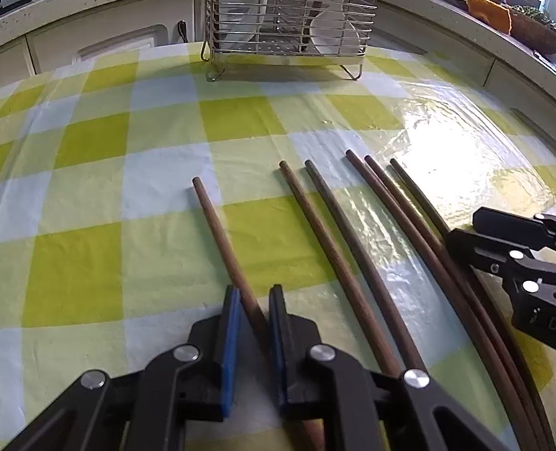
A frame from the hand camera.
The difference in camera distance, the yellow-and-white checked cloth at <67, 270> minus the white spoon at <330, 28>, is -5.0 in.
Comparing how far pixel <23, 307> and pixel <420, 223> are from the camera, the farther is pixel <420, 223>.
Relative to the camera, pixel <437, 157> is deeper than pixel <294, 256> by 2.9 in.
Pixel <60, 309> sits 4.5 in from the camera.
